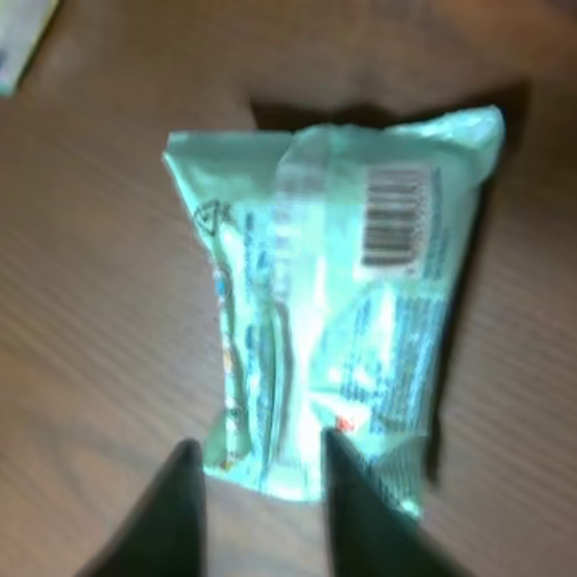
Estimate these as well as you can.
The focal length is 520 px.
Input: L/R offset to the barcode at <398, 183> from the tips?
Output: 3.5 cm to the right
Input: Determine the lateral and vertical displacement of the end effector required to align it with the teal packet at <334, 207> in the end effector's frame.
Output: 2.0 cm to the right; 3.8 cm up
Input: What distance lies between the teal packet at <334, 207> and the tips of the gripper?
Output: 6.2 cm
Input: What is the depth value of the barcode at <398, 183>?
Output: 11.9 cm
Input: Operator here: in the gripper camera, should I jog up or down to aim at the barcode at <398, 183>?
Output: up
